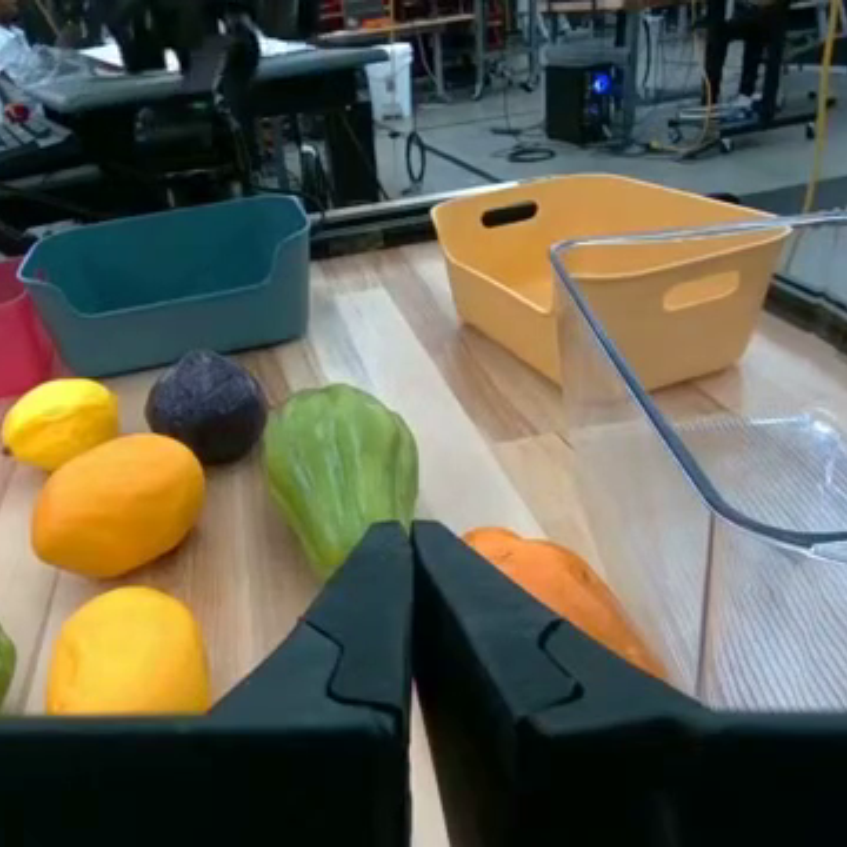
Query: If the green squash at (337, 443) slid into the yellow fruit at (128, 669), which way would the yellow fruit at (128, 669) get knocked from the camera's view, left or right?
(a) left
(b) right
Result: a
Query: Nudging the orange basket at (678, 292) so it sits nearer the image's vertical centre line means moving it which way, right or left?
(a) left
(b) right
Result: a
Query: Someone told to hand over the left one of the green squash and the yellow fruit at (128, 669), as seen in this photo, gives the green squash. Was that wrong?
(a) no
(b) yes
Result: b
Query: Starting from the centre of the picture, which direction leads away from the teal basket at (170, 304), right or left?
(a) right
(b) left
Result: a
